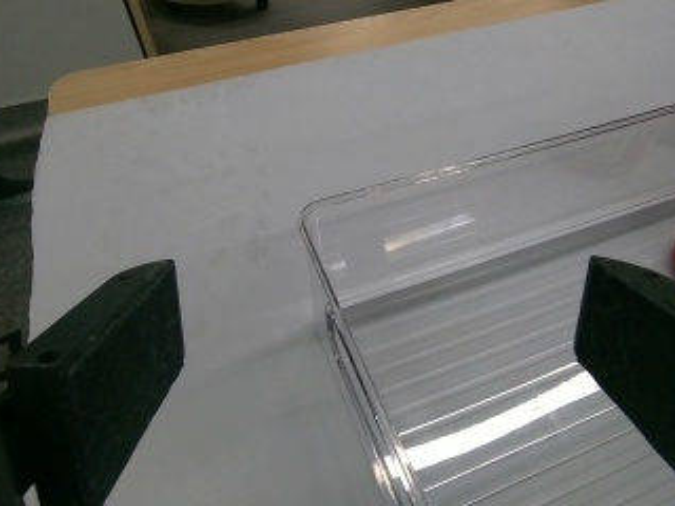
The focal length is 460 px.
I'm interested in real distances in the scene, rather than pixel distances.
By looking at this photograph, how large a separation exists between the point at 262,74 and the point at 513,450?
1.428 feet

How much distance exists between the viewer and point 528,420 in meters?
0.251

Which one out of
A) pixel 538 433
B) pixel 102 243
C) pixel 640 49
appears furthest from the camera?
pixel 640 49

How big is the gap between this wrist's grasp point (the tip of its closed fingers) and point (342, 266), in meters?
0.202

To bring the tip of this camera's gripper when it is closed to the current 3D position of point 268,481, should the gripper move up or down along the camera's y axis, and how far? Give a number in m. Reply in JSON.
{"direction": "down", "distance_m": 0.091}

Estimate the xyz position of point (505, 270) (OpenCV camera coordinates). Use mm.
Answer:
(129, 14, 354)

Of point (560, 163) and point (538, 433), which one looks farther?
point (560, 163)

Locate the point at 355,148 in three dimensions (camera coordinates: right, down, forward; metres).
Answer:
(0.016, -0.096, 0.423)

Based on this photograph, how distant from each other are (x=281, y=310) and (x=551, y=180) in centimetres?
27.0

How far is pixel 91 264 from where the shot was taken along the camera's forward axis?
268 mm

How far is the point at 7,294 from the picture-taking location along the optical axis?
46.82 inches

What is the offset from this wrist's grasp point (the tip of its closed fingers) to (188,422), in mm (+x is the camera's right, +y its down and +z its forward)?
(-76, 70, 94)

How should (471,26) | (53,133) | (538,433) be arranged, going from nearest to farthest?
(538,433)
(53,133)
(471,26)

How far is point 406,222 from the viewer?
37.3 centimetres

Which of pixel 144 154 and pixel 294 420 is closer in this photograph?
pixel 294 420

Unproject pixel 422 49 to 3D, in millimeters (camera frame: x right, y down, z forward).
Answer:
(98, -234, 527)

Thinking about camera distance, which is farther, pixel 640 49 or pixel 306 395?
pixel 640 49

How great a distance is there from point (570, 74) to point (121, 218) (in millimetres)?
466

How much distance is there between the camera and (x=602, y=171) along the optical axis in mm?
393

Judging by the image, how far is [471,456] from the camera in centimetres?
22.7

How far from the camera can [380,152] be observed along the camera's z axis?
41.8cm

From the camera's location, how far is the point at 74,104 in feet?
1.565

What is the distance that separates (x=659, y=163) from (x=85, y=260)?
45.5cm

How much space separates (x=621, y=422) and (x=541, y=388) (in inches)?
1.88

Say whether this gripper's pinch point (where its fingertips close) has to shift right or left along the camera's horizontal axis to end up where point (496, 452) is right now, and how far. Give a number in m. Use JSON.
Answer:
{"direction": "right", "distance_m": 0.073}

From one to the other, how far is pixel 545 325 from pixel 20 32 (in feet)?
5.311

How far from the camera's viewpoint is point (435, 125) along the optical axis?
44.4 cm
